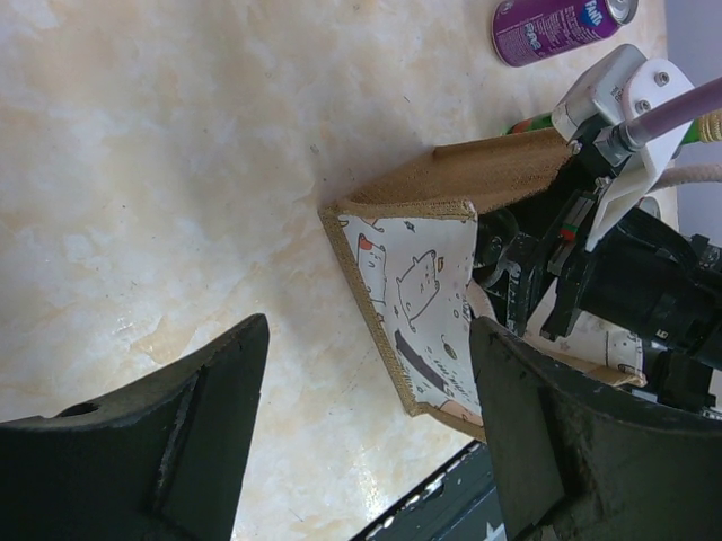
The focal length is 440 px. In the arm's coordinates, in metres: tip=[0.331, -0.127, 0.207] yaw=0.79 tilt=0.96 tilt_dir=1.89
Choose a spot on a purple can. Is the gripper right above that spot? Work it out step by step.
Purple can: at (533, 30)
Going straight down, the gripper lands at: (225, 288)
Offset right in the image ~ 0.266 m
Offset up in the image ~ 0.226 m
Image right, in the arm's axes = (cos(yaw), sin(yaw)) = (cos(0.79), sin(0.79)) = (0.704, 0.710)
Image up, in the arm's axes = (-sin(yaw), cos(yaw)) = (-0.710, 0.704)
Move = offset right * image right + offset up * image up = 0.266 * (0.704, 0.710) + 0.226 * (-0.710, 0.704) = (0.027, 0.348) m
New position = tip + move = (0.331, -0.127) + (0.027, 0.348) = (0.358, 0.221) m
Length of the move = sqrt(0.027**2 + 0.348**2) = 0.349 m
Lined up (within 0.02 m)? 0.349 >= 0.02, so no
